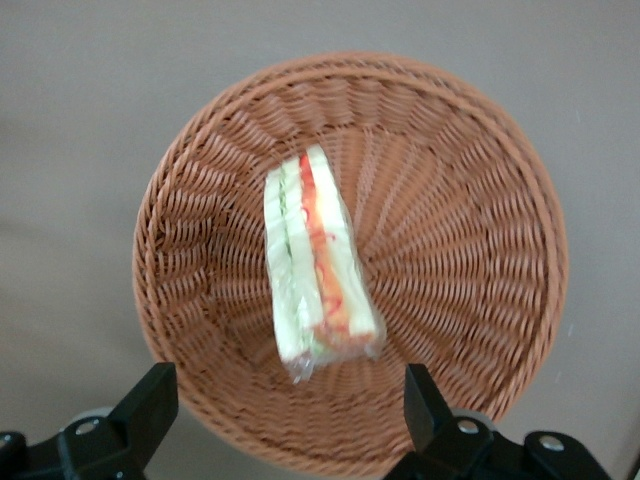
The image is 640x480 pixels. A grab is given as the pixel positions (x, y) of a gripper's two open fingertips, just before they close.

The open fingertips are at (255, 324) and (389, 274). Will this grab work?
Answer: Yes

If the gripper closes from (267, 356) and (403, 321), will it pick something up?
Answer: Yes

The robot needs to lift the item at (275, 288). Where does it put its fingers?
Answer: [[254, 323], [388, 269]]

